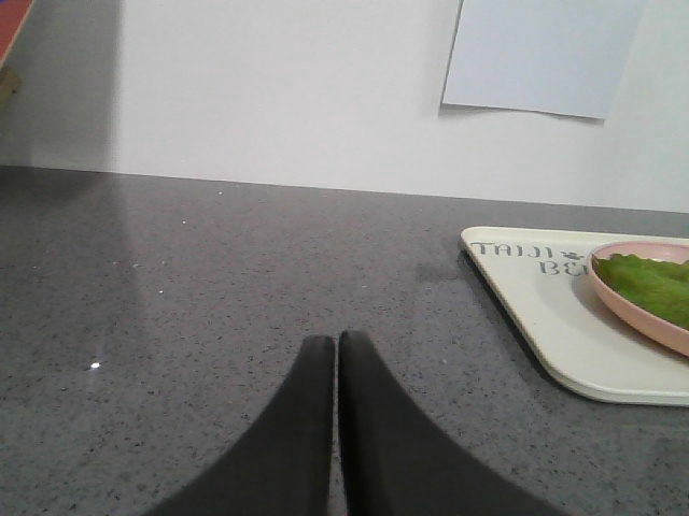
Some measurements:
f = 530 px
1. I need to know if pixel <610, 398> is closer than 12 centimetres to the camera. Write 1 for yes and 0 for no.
0
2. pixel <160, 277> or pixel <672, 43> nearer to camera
Pixel <160, 277>.
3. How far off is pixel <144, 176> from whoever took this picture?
67.8 centimetres.
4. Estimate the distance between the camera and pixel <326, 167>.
68.3 centimetres.
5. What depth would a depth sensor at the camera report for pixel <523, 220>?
62.2 centimetres.
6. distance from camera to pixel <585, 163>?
68.2 centimetres.
